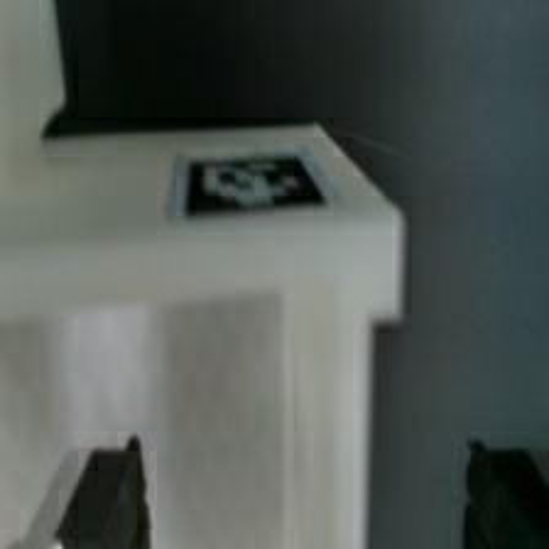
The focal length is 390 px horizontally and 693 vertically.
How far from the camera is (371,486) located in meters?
0.11

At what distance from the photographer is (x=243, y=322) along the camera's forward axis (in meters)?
0.09

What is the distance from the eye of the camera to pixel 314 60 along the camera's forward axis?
0.283 ft

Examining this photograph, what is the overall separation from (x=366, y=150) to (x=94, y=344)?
6.8 cm

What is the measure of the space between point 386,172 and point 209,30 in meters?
0.04

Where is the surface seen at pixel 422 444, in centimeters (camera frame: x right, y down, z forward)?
(4.1, 2.8, 11.0)

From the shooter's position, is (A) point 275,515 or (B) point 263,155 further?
(A) point 275,515

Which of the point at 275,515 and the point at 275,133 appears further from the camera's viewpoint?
the point at 275,515

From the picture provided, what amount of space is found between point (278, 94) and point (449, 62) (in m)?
0.04

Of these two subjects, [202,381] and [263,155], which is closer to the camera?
[263,155]

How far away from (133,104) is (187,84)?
1.2cm

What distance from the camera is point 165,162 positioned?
6.8 cm

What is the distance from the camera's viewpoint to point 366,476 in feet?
0.36

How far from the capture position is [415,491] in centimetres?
11.2

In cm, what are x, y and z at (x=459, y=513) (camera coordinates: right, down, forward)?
(5.4, 4.1, 11.6)

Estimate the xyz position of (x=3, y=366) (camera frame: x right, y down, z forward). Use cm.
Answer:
(-6.1, 1.2, 8.7)

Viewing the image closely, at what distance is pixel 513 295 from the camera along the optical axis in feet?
0.34

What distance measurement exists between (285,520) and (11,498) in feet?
0.22

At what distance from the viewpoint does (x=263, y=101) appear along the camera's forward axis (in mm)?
86

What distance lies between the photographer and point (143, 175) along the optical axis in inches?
2.48
